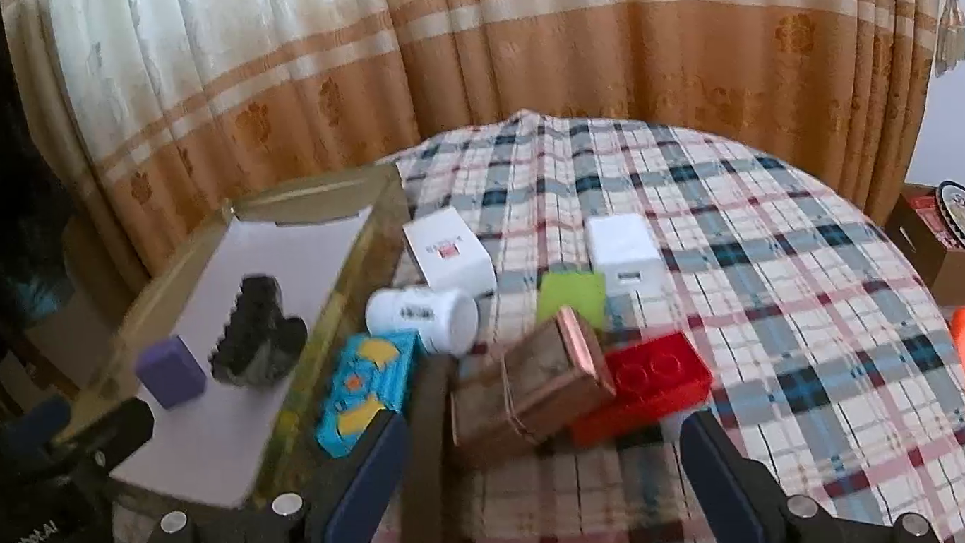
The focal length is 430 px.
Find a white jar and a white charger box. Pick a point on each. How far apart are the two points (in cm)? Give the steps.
White jar: pixel (445, 318), depth ≈ 20.7 cm
White charger box: pixel (449, 255), depth ≈ 25.7 cm
Gap in the image plane ≈ 3.7 cm
Depth gap = 25.7 − 20.7 = 5.0 cm
Distance = √(gap in the image plane² + depth gap²) = √(3.7² + 5.0²) = 6.2 cm
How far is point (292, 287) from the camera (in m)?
0.285
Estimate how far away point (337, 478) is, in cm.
7.8
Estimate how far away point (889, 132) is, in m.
0.555
